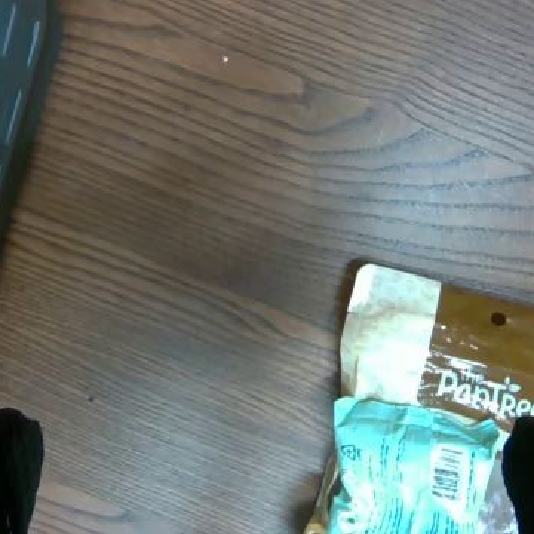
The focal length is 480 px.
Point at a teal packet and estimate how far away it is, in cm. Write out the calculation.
Pixel: (417, 457)
Endpoints: (340, 465), (490, 472)
Span in the image = √((490 − 340)² + (472 − 465)²) = 150 px
Actual span ≈ 7.3 cm
Distance = focal length × actual span ÷ span in the image = 480 × 7.3 ÷ 150 = 23.4 cm
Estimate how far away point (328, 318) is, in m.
0.28
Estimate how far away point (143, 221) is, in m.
0.27
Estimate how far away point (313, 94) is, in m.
0.26
